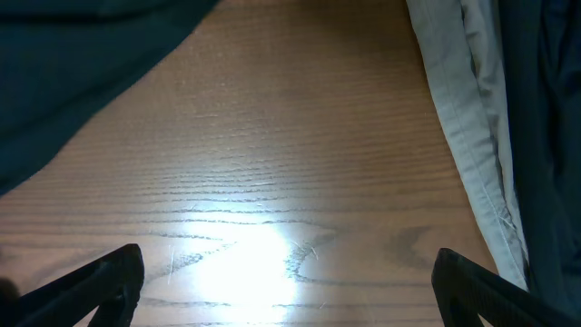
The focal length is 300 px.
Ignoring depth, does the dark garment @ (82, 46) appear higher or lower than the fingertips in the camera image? higher
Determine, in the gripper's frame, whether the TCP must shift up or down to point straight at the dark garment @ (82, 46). up
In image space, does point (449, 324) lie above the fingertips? no
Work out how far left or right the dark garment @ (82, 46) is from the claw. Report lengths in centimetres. 15.2 cm left
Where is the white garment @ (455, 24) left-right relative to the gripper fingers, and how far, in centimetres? 11.8 cm right
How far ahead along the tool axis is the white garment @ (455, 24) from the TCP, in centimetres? roughly 15.8 cm
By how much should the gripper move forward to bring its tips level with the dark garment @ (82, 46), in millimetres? roughly 157 mm
